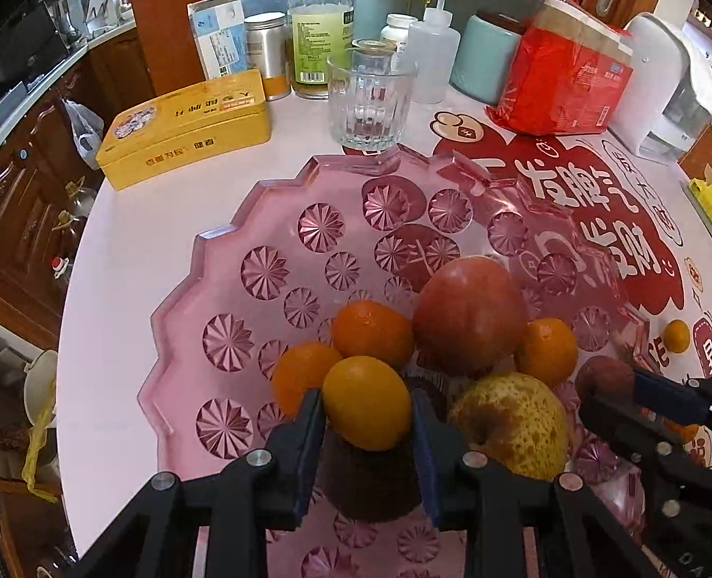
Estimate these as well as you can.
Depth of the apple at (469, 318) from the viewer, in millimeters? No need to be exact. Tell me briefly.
Estimated at 146 mm.
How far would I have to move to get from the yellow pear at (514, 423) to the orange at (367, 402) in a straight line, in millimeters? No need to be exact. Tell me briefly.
It comes to 69 mm.
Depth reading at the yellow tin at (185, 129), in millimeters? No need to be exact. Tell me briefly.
That's 249 mm.
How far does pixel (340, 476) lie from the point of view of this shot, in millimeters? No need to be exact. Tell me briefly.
115 mm or so.
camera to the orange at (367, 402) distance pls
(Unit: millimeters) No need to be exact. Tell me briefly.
103 mm or so.
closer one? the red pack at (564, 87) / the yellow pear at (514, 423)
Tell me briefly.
Should be the yellow pear.
